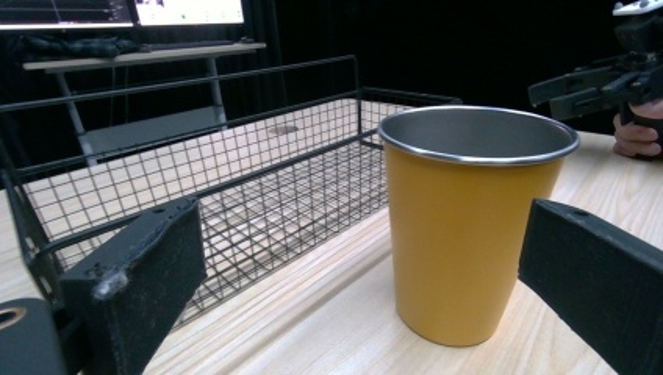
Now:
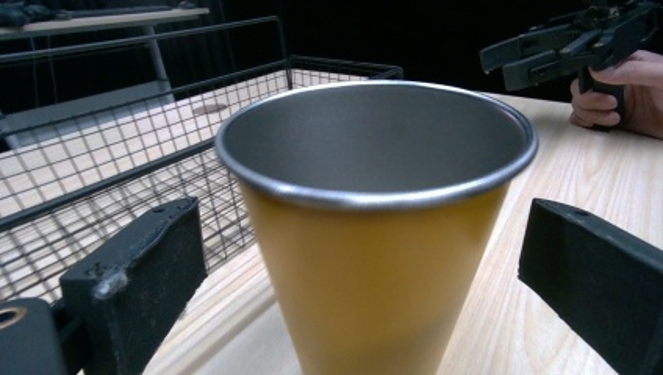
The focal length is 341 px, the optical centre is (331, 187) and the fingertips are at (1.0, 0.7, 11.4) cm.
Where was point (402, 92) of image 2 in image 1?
[482, 115]
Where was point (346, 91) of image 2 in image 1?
[440, 114]
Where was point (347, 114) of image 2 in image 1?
[437, 132]
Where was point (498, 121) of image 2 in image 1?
[553, 131]
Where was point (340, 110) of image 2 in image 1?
[432, 128]
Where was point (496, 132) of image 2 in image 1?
[551, 138]
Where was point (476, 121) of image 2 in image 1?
[536, 133]
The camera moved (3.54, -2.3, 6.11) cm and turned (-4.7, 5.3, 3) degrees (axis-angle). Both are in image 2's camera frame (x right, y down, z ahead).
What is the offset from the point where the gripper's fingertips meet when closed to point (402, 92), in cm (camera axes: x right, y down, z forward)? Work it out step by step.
Same point in image 1: (482, 115)
Lens distortion: small
With the camera's turn undone = (482, 115) rotated by (4.7, -5.3, -3) degrees = (444, 81)
Parallax in x = 444 - 402 = 42 px
Pixels from centre = 444 - 331 = 113 px
Depth = (focal length * move right - pixels from centre * move ahead) / parallax = (341 * 3.54 - 113 * 6.11) / 42 = (1207.14 - 690.43) / 42 = 516.71 / 42 = 12.3 cm
Right of the camera = (x - centre x) * depth / focal length = (402 - 331) * 12.3 / 341 = 2.6 cm
Down from the camera = (y - centre y) * depth / focal length = (92 - 187) * 12.3 / 341 = -3.4 cm
Offset = (right, down, depth) - fingertips = (2.6, -3.4, 12.3) - (1.0, 0.7, 11.4) = (1.6, -4.1, 0.9) cm
Between the fingers? no
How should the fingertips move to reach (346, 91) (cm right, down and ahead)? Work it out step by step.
Same point in image 1: (440, 114)
Lens distortion: small
With the camera's turn undone = (440, 114) rotated by (4.7, -5.3, -3) degrees = (403, 82)
Parallax in x = 403 - 346 = 57 px
Pixels from centre = 403 - 331 = 72 px
Depth = (focal length * move right - pixels from centre * move ahead) / parallax = (341 * 3.54 - 72 * 6.11) / 57 = (1207.14 - 439.92) / 57 = 767.22 / 57 = 13.5 cm
Right of the camera = (x - centre x) * depth / focal length = (346 - 331) * 13.5 / 341 = 0.6 cm
Down from the camera = (y - centre y) * depth / focal length = (91 - 187) * 13.5 / 341 = -3.8 cm
Offset = (right, down, depth) - fingertips = (0.6, -3.8, 13.5) - (1.0, 0.7, 11.4) = (-0.4, -4.5, 2.1) cm
Between the fingers? no
